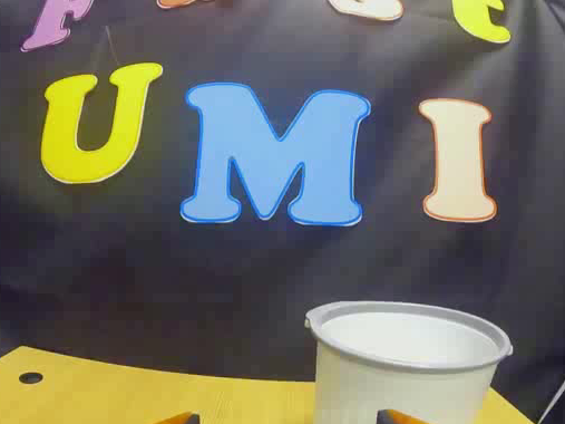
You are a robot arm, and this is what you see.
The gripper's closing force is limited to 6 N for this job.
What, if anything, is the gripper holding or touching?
The gripper doesn't appear to be holding anything.
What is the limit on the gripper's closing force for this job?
6 N
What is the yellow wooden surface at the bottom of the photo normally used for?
It is a tabletop, used for setting things down and working on.
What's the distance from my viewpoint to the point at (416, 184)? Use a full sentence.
Along the camera's viewing axis, the point at (416, 184) is 655 millimeters out.
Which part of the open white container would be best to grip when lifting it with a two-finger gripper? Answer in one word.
Rim
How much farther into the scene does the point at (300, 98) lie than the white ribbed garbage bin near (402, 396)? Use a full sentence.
The extra depth of the point at (300, 98) over the white ribbed garbage bin near (402, 396) is 410 millimeters.
